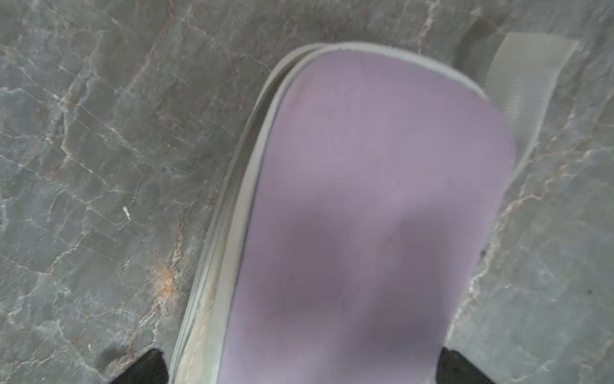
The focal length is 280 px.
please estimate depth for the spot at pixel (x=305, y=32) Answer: The camera is 12.4 cm from the spot at pixel (x=305, y=32).
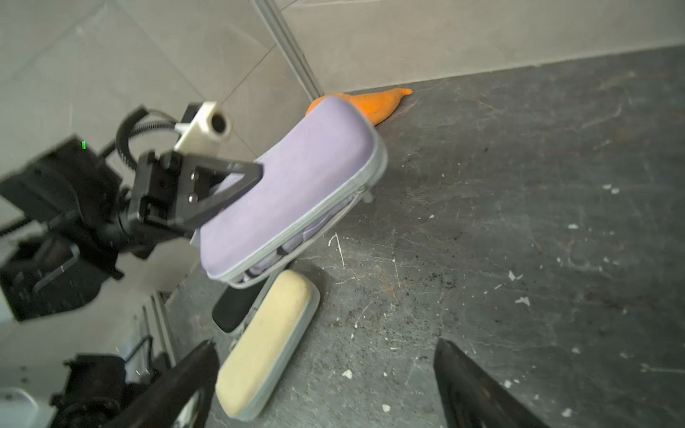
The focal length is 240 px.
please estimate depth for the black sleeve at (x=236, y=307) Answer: The camera is 37.6 cm from the black sleeve at (x=236, y=307).
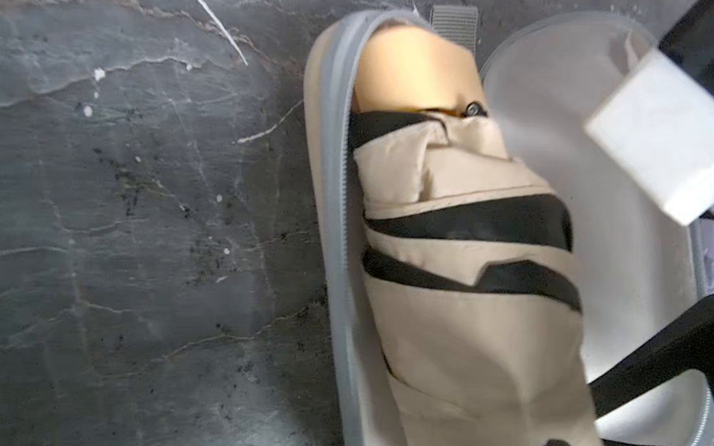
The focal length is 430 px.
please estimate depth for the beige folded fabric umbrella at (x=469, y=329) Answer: The camera is 10.3 cm from the beige folded fabric umbrella at (x=469, y=329).
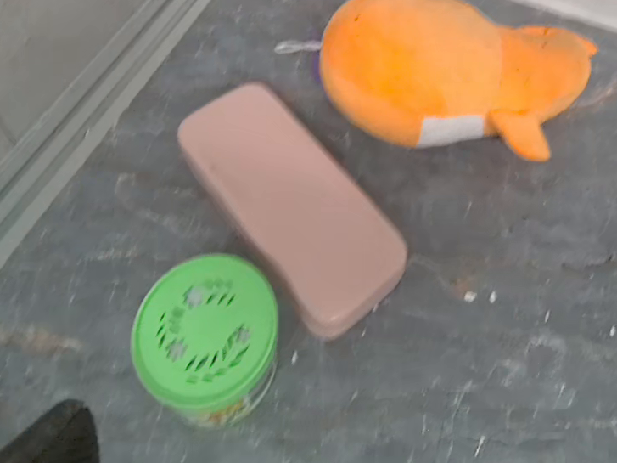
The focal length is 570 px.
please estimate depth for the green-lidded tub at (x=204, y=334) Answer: The camera is 29.4 cm from the green-lidded tub at (x=204, y=334).
